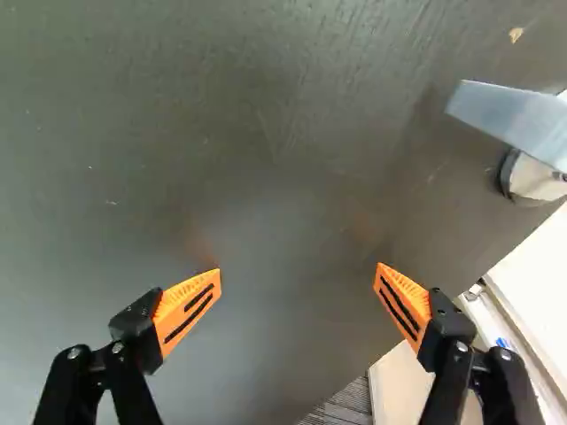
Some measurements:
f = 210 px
Question: How far away does the point at (x=431, y=343) sit from the point where this was shot?
Answer: That's 112 millimeters.

Question: Measure the straight-line distance from the point at (x=431, y=343) to the point at (x=462, y=360).
Answer: I get 18 millimeters.

Question: How far from the point at (x=141, y=376) is the point at (x=531, y=275)?
Answer: I get 723 millimeters.

Question: Are the camera and the point at (x=462, y=360) separated by more than 40 millimeters?
Answer: Yes

Question: Say how much deeper the point at (x=392, y=365) sits than the point at (x=419, y=320).
Answer: 748 millimeters more distance.

Question: Find the distance between the point at (x=118, y=392) and the camera.
Answer: It's roughly 76 millimeters from the lens.

Question: distance from camera to the point at (x=531, y=275)?
Answer: It's 467 millimeters away.

Question: Please determine how far apart the point at (x=419, y=320) and the point at (x=392, y=365) are.
Answer: Around 988 millimeters, point to point.

